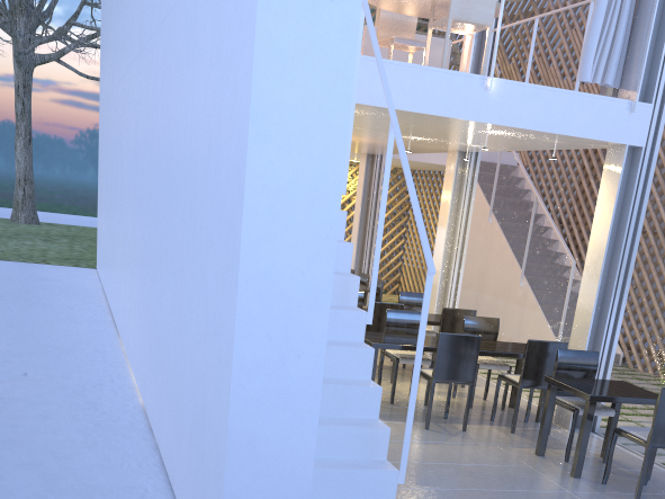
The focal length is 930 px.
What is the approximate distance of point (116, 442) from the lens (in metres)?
3.26

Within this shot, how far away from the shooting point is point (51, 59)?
14609 mm

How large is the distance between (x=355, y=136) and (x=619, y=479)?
3014 millimetres

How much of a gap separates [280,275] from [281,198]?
5.6 inches

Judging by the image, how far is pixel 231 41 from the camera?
2.12 meters

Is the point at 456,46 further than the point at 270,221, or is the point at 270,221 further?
the point at 456,46

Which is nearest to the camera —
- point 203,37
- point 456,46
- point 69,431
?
point 203,37

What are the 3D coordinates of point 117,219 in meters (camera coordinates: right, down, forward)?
(-1.30, -0.16, 5.98)

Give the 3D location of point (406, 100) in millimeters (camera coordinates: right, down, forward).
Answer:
(288, -536, 3924)

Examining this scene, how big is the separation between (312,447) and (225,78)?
31.5 inches

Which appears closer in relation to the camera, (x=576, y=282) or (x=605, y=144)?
(x=605, y=144)

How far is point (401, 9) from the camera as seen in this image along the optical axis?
4.78m

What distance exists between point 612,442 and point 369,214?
4615mm

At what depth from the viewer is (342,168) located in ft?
6.31

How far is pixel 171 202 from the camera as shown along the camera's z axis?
10.2 ft

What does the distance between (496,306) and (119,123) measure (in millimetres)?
3040

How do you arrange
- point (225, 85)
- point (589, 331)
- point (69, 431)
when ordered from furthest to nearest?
point (589, 331) > point (69, 431) > point (225, 85)

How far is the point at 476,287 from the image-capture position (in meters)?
7.59

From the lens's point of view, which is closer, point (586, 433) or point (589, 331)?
point (586, 433)

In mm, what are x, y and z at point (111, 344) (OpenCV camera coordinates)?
(-1224, 514, 5253)

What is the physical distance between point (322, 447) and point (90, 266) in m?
7.30

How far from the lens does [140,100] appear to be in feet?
14.7

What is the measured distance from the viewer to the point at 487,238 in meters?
7.53
